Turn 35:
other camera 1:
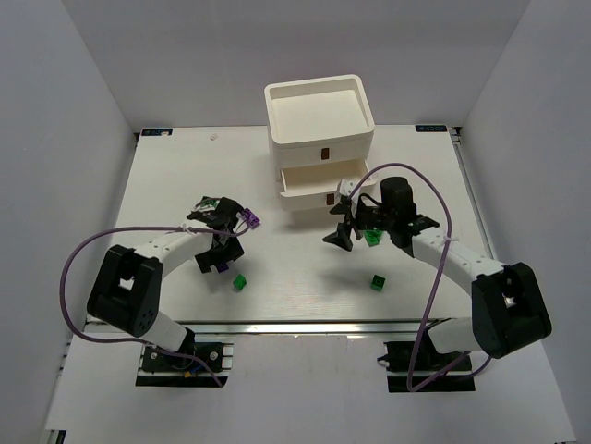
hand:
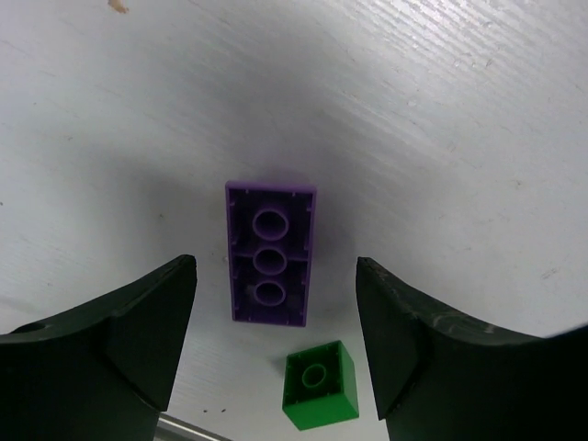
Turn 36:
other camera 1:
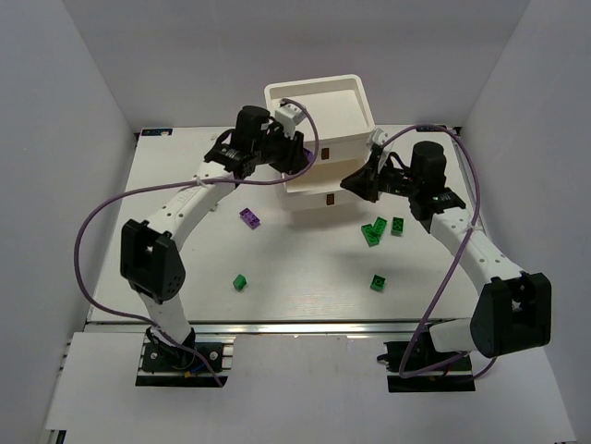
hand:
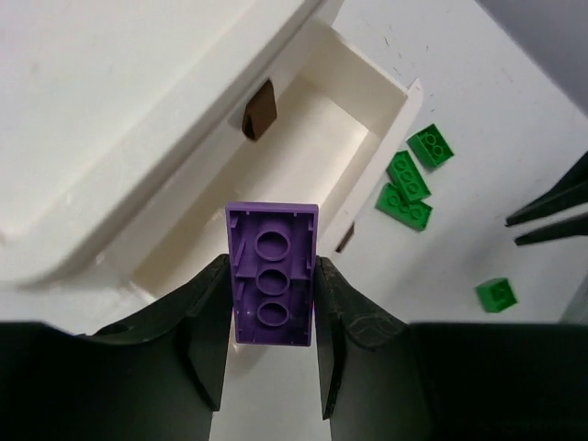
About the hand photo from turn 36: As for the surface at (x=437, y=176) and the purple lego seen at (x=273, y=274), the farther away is the surface at (x=437, y=176).
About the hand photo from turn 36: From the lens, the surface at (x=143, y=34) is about 15.1cm away.
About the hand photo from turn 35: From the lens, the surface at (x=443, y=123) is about 13.0cm away.
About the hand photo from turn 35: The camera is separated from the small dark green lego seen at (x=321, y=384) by 16.8cm.
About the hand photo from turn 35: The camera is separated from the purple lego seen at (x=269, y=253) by 14.1cm.
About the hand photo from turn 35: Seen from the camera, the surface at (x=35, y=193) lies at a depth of 15.8cm.
